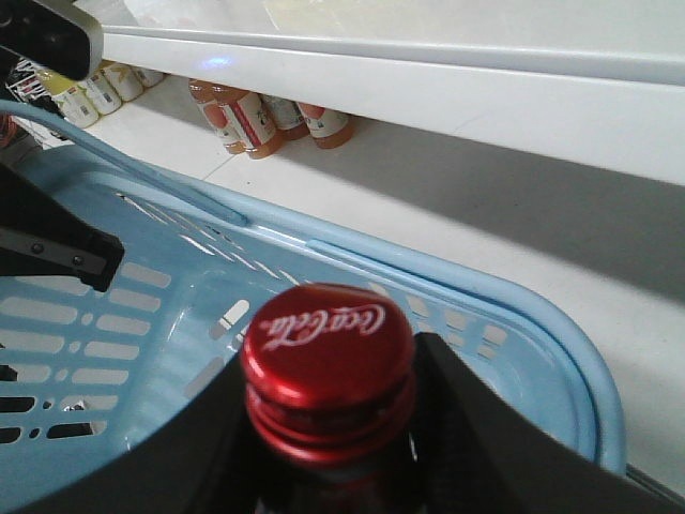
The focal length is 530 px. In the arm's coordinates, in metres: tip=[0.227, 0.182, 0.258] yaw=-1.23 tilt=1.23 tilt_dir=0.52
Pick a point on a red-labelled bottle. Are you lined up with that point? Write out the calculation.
Red-labelled bottle: at (326, 353)
Going straight down, the gripper lands at: (343, 374)
Gap right in the picture: about 0.012 m, ignoring height (the point only appears left of the landing spot because of the viewpoint)
Gap up in the picture: about -0.018 m, ignoring height (the point only appears above the landing spot because of the viewpoint)
Picture right, in the arm's axes = (cos(yaw), sin(yaw)) = (cos(-1.23), sin(-1.23)) = (0.334, -0.942)
Picture up, in the arm's axes = (-sin(yaw), cos(yaw)) = (0.942, 0.334)
Move = gap right * picture right + gap up * picture up = 0.012 * (0.334, -0.942) + (-0.018) * (0.942, 0.334) = (-0.013, -0.017) m
Target = tip + move = (0.227, 0.182) + (-0.013, -0.017) = (0.214, 0.165) m
Length of the move = sqrt((-0.013)^2 + (-0.017)^2) = 0.021 m
Lined up (within 0.02 m)? 0.021 >= 0.02, so no
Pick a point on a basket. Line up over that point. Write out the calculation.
Basket: at (108, 363)
Going straight down, the gripper lands at: (343, 374)
Gap right in the picture: about -0.235 m
Gap up in the picture: about 0.145 m
Picture right, in the arm's axes = (cos(yaw), sin(yaw)) = (cos(-1.23), sin(-1.23)) = (0.334, -0.942)
Picture up, in the arm's axes = (-sin(yaw), cos(yaw)) = (0.942, 0.334)
Move = gap right * picture right + gap up * picture up = -0.235 * (0.334, -0.942) + 0.145 * (0.942, 0.334) = (0.058, 0.270) m
Target = tip + move = (0.227, 0.182) + (0.058, 0.270) = (0.285, 0.452) m
Length of the move = sqrt(0.058^2 + 0.270^2) = 0.276 m
Already lined up (within 0.02 m)? 0.276 >= 0.02, so no
